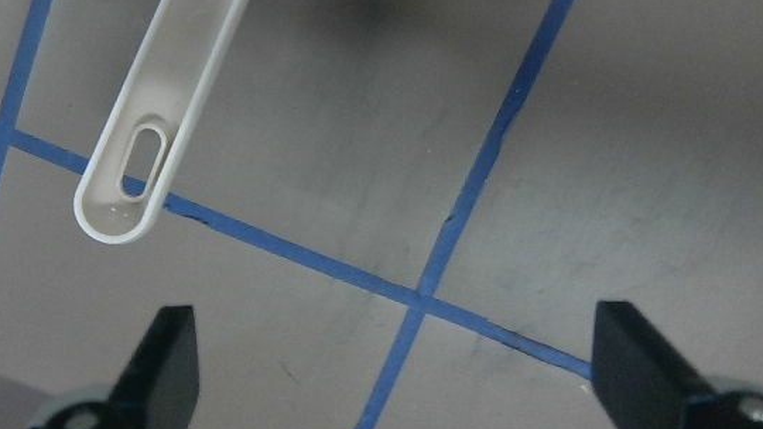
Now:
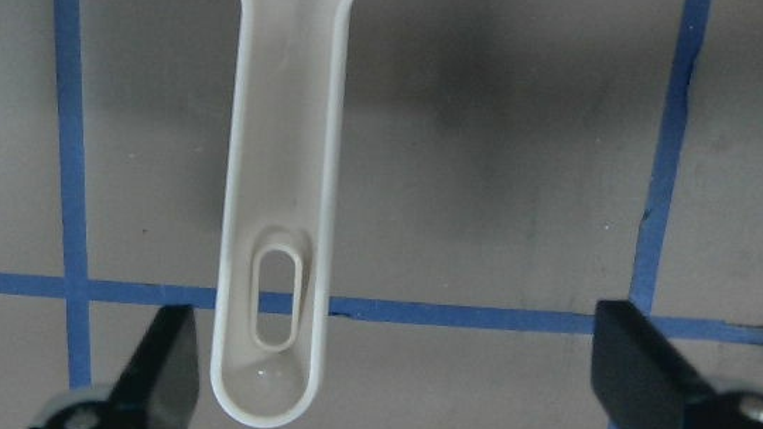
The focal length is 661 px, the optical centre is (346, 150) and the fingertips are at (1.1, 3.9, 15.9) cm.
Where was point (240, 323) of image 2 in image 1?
[110, 172]
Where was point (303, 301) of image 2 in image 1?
[158, 172]
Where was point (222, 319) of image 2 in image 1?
[95, 160]
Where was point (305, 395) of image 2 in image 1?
[137, 228]
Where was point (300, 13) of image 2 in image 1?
out of view
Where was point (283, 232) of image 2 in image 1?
[161, 120]
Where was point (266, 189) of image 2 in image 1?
[158, 86]
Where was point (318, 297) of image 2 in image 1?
[168, 167]
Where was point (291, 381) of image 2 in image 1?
[132, 221]
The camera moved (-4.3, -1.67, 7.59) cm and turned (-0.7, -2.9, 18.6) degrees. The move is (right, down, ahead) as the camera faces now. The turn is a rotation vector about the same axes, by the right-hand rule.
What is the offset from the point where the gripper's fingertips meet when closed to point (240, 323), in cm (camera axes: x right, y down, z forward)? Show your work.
Match in image 1: (110, 172)
Lens distortion: small
Corrected for the turn = (110, 172) rotated by (0.7, 2.9, -18.6) degrees = (164, 231)
Disparity in y = 231 - 323 = -92 px
Pixels from centre = 231 - 150 = 81 px
Depth = (focal length * move down - pixels from centre * move ahead) / disparity = (661 * (-1.67) - 81 * 7.59) / (-92) = (-1103.87 - 614.79) / (-92) = -1718.66 / (-92) = 18.7 cm
Right of the camera = (x - centre x) * depth / focal length = (240 - 346) * 18.7 / 661 = -3.0 cm
Down from the camera = (y - centre y) * depth / focal length = (323 - 150) * 18.7 / 661 = 4.9 cm
From the fingertips = (right, down, depth) - fingertips = (-3.0, 4.9, 18.7) - (1.1, 3.9, 15.9) = (-4.1, 1.0, 2.8) cm
Would the fingertips close on that exact spot? no
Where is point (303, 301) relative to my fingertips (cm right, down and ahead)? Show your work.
Match in image 1: (158, 172)
Lens distortion: small
Corrected for the turn = (158, 172) rotated by (0.7, 2.9, -18.6) degrees = (208, 217)
Disparity in x = 208 - 303 = -95 px
Pixels from centre = 208 - 346 = -138 px
Depth = (focal length * move right - pixels from centre * move ahead) / disparity = (661 * (-4.3) - (-138) * 7.59) / (-95) = (-2842.3 - (-1047.42)) / (-95) = -1794.88 / (-95) = 18.9 cm
Right of the camera = (x - centre x) * depth / focal length = (303 - 346) * 18.9 / 661 = -1.2 cm
Down from the camera = (y - centre y) * depth / focal length = (301 - 150) * 18.9 / 661 = 4.3 cm
From the fingertips = (right, down, depth) - fingertips = (-1.2, 4.3, 18.9) - (1.1, 3.9, 15.9) = (-2.3, 0.4, 3.0) cm
Would the fingertips close on that exact spot? no
